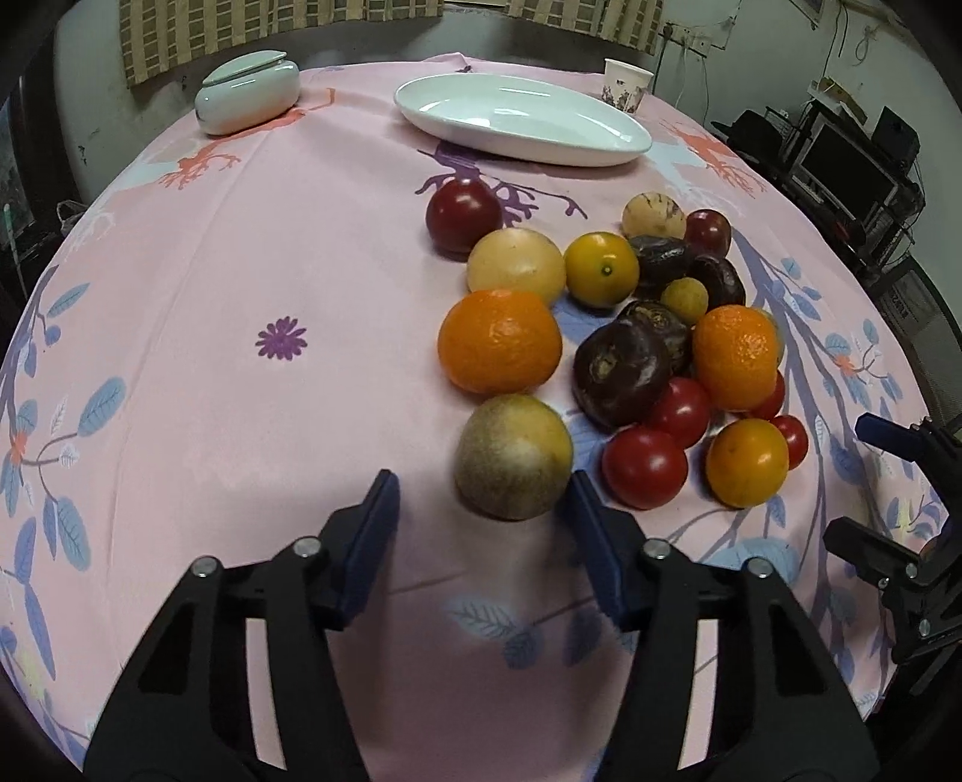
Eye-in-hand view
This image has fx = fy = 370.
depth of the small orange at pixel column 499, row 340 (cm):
12.0
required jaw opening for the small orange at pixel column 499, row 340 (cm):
4.4
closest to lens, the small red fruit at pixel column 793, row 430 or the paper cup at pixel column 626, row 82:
small red fruit
